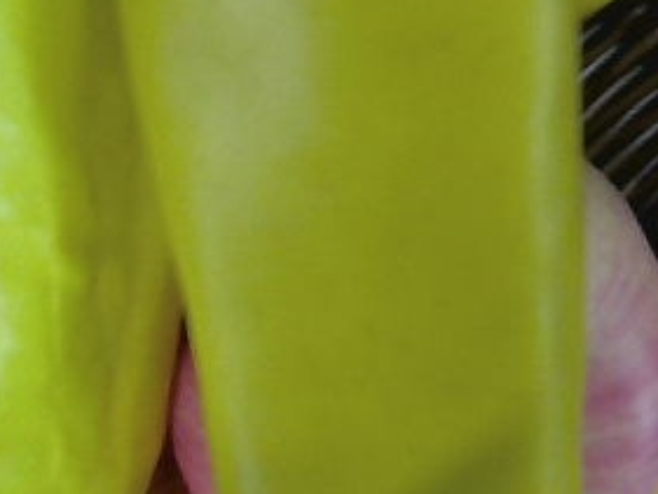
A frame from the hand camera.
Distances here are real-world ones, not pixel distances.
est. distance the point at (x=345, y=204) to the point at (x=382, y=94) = 1.1cm
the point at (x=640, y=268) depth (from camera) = 15.2cm
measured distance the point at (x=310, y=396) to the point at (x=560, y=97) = 3.8cm
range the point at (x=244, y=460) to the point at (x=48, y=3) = 5.0cm
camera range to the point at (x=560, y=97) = 10.1cm
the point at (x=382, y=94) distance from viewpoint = 9.5cm
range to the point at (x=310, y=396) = 10.8cm
